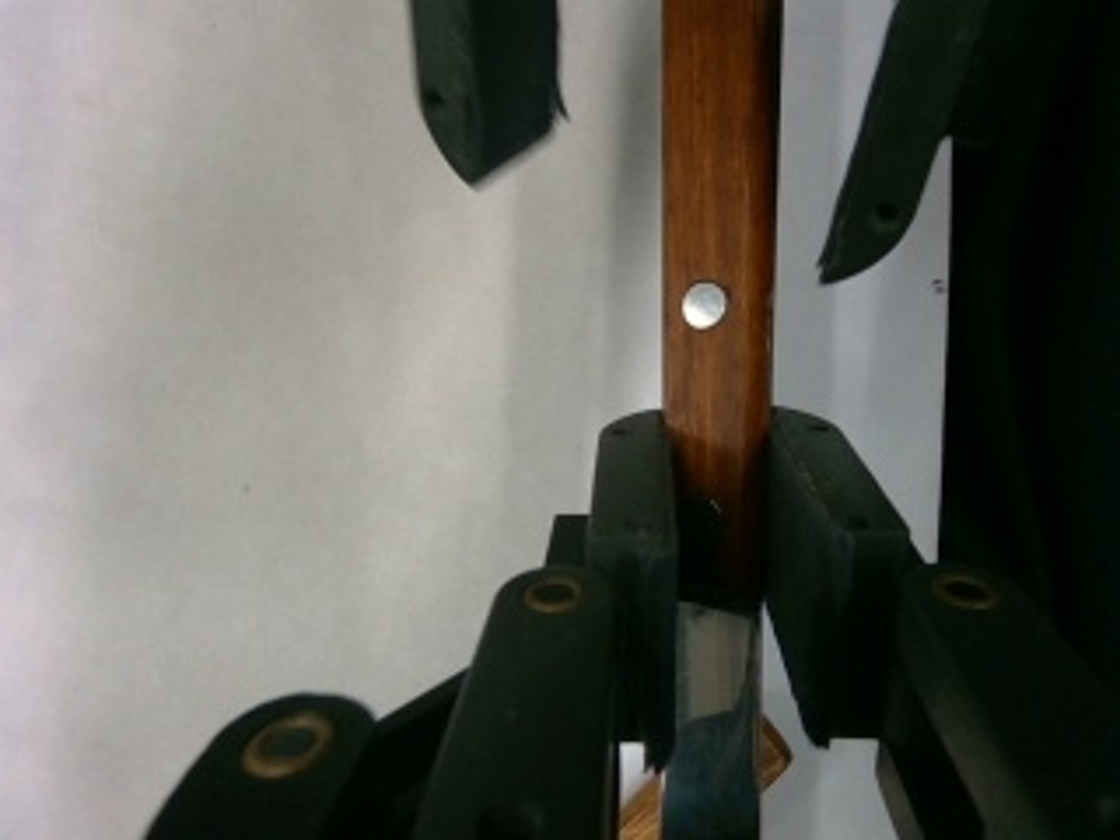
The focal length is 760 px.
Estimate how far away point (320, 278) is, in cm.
16.0
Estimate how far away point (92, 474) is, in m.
0.158
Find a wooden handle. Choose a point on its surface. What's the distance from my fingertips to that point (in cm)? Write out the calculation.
Where the fingertips would meet: pixel (715, 471), depth ≈ 11.4 cm
Wooden handle: pixel (726, 428), depth ≈ 8.6 cm
Ahead = object depth - fingertip depth = 8.6 - 11.4 = -2.8 cm
Right of the fingertips ≈ -0.1 cm
Down from the fingertips ≈ -0.7 cm
Straight-line distance = √(ahead² + right² + down²) = √((-2.8)² + (-0.1)² + (-0.7)²) = 2.9 cm
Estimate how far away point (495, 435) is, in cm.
15.7
